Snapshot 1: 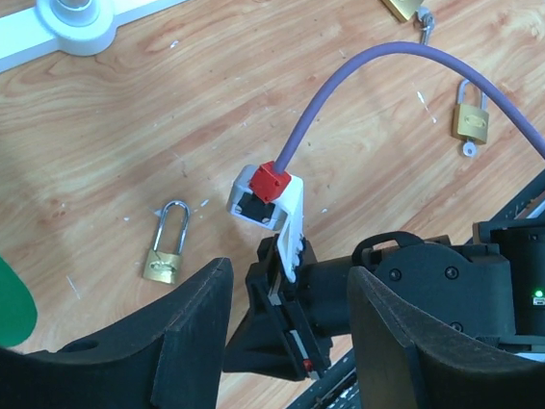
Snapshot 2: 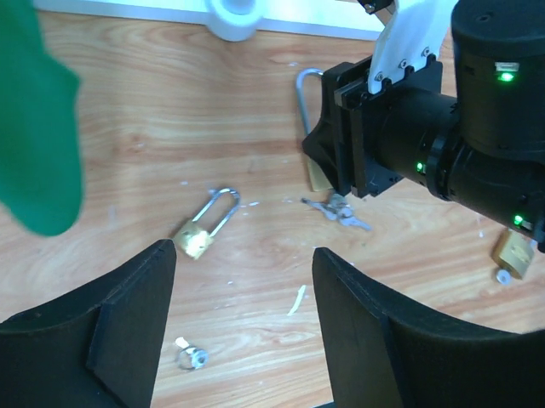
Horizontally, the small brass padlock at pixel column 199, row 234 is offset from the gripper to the left.
